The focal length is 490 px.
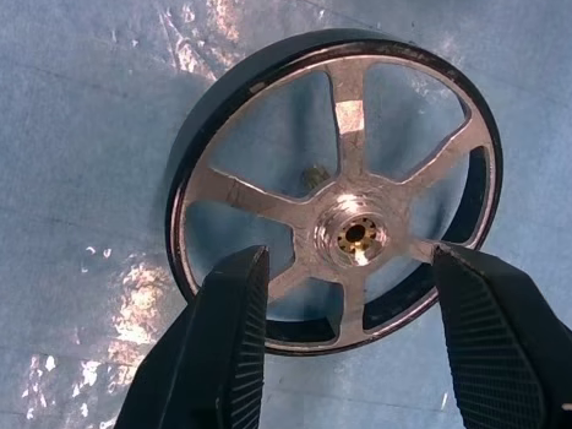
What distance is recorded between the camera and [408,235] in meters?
0.118

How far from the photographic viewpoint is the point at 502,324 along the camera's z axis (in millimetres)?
70

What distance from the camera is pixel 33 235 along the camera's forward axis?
0.395ft

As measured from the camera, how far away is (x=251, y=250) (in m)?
0.096

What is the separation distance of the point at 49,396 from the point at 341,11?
0.124 m

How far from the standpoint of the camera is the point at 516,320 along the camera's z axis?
0.069 m

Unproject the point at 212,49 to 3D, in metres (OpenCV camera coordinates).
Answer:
(-0.017, -0.039, 0.115)

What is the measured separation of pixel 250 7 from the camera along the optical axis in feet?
0.373

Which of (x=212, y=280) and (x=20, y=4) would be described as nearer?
(x=212, y=280)

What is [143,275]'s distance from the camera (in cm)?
12.6

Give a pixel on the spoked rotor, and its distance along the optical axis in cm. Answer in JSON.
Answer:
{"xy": [334, 190], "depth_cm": 10.8}

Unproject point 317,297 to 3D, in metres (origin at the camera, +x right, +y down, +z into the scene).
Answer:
(0.009, 0.022, 0.131)

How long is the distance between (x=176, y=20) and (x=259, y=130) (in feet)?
0.104

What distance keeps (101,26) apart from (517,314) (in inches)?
4.11

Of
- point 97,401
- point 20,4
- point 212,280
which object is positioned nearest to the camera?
point 212,280

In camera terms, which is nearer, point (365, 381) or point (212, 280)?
point (212, 280)

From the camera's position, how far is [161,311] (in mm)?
129
